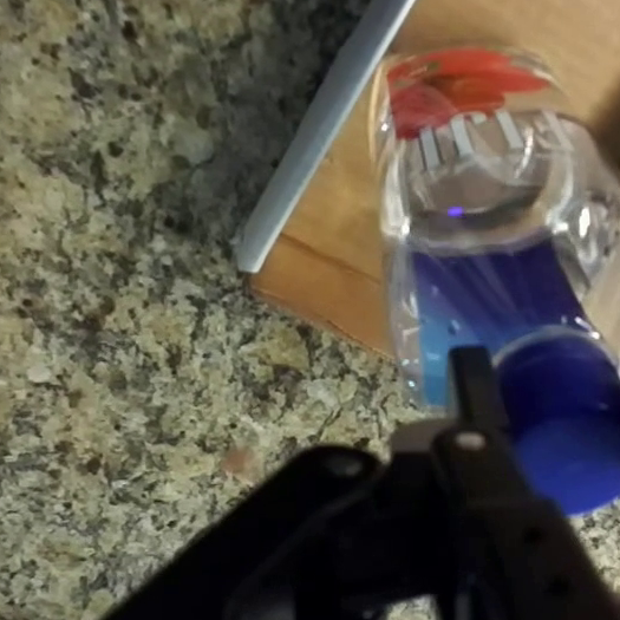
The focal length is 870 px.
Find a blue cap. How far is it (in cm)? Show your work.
Position in the image: (569, 404)
Opposite edges: (551, 336), (596, 508)
Apparent size = √((596 − 551)² + (508 − 336)²) = 178 px
Physical size ≈ 3.5 cm
Depth = focal length × physical size / apparent size = 870 × 3.5 / 178 = 17.1 cm
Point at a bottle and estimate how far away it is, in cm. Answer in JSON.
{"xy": [511, 221], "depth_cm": 21.2}
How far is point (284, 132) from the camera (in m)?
0.308
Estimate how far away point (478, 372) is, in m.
0.153
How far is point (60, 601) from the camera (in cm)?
42.7
